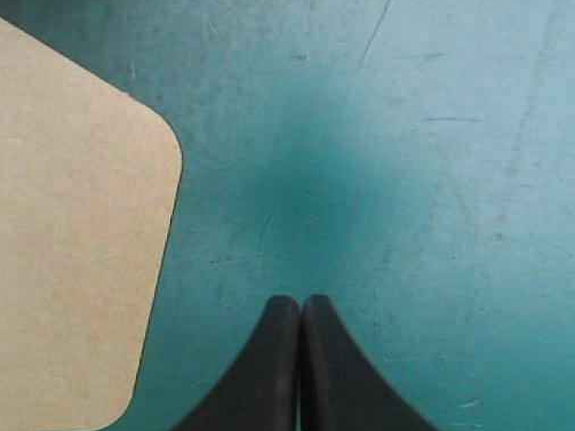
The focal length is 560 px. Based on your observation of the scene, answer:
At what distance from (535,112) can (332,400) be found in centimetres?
14.4

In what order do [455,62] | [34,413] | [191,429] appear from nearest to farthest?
[191,429] → [455,62] → [34,413]

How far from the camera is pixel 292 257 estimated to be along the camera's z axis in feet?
0.664

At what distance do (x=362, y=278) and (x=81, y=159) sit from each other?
107 millimetres

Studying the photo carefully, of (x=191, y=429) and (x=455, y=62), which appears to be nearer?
(x=191, y=429)

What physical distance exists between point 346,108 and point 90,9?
0.296 feet

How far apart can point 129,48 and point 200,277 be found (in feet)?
0.271

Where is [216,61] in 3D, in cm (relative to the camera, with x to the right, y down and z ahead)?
(-2.4, -5.2, 18.7)

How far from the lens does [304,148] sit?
19.3cm

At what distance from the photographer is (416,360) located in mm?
210

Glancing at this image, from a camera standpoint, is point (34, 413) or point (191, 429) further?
point (34, 413)

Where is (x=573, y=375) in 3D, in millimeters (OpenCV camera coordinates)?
(104, 58, 210)

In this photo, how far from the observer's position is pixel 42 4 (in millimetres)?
184

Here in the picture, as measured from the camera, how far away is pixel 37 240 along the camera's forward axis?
203mm

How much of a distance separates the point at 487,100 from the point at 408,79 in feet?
0.089

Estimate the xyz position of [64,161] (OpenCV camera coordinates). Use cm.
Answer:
(-7.7, -1.9, 19.6)

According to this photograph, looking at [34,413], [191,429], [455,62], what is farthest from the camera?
[34,413]

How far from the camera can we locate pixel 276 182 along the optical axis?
0.643ft

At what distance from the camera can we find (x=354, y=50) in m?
0.184

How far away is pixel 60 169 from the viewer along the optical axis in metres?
0.197

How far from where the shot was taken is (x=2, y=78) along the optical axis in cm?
19.0

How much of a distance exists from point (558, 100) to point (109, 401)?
19.3 centimetres

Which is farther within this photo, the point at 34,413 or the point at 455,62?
the point at 34,413
